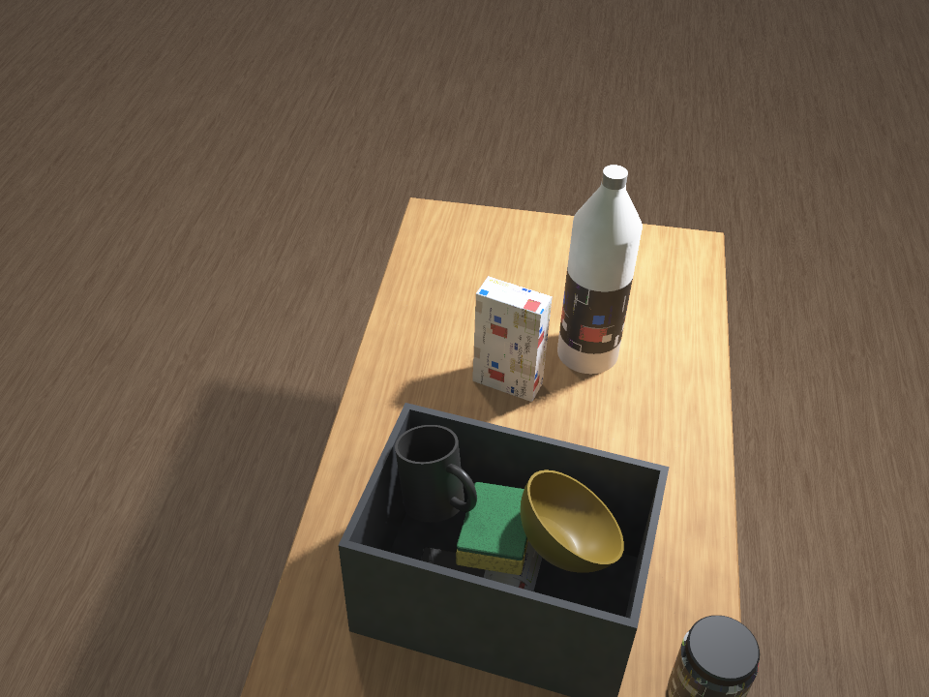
Q: How much further from the lens than the bowl located at [569, 524] is the box located at [510, 338]? Use a full sentence.
A: The additional distance from the camera to the box located at [510, 338], beyond the bowl located at [569, 524], is 0.22 m.
Q: Who is nearer to the camera, the bottle located at [599, 276] or the mug located at [434, 479]? Use a full sentence.
A: Out of the bottle located at [599, 276] and the mug located at [434, 479], closest to the camera is the mug.
Q: Where along the depth axis is the point at [632, 552], counting from the camera? Use a full sentence.
A: The z-distance from the camera to the point at [632, 552] is 1.16 m.
Q: Need depth of the point at [461, 645] from the camera. Use a full sentence.
A: The camera is separated from the point at [461, 645] by 1.03 m.
Q: Work out whether the point at [240, 563] or the point at [576, 636] is the more distant one. Use a full sentence.
A: Comparing the point at [576, 636] and the point at [240, 563], the more distant object is the point at [240, 563].
